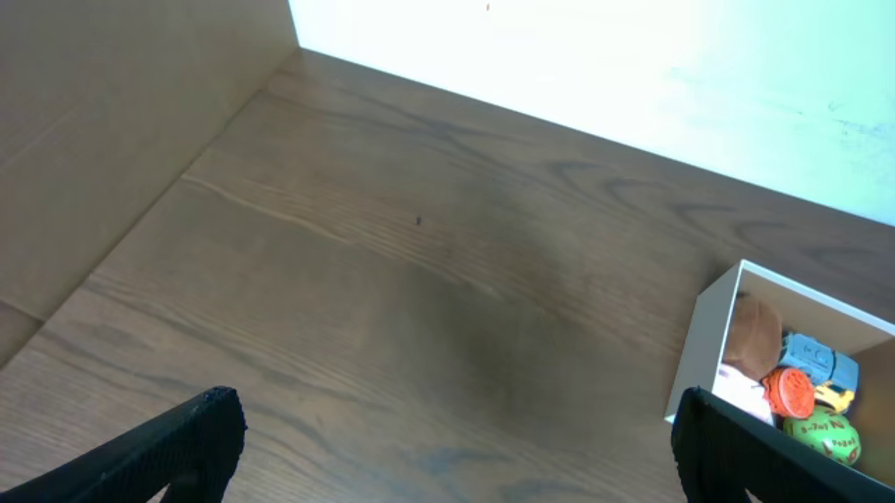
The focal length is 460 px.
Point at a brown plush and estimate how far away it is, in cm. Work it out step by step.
Pixel: (757, 326)
Opposite edges: (746, 375), (764, 302)
Span in the image = √((764 − 746)² + (375 − 302)²) = 75 px
Actual span ≈ 8.6 cm
Distance from the camera = focal length × actual span / span in the image = 460 × 8.6 / 75 = 52.7 cm
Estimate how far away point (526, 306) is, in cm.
59.6
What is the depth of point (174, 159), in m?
0.66
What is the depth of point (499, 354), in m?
0.56
